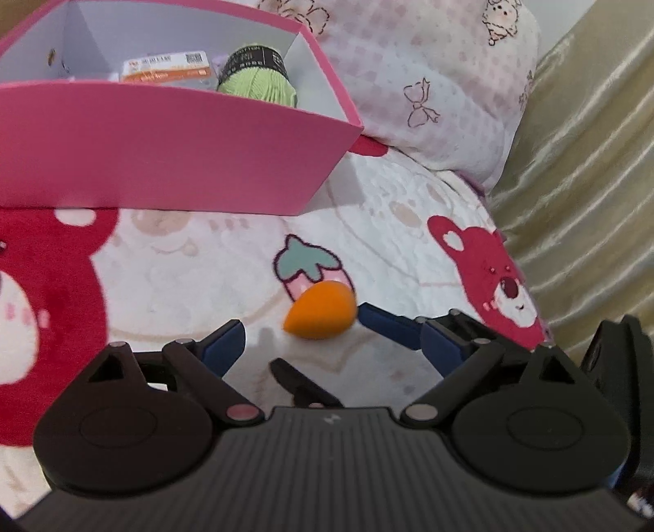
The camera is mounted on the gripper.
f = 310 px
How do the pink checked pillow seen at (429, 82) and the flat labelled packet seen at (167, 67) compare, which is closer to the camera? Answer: the flat labelled packet
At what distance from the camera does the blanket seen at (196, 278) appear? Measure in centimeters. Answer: 19.8 centimeters
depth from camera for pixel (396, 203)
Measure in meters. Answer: 0.359 meters
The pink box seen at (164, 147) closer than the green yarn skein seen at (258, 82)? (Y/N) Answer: Y
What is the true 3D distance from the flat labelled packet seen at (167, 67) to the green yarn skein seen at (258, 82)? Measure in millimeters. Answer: 86 millimeters
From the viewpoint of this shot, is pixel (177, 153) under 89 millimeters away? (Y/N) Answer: N
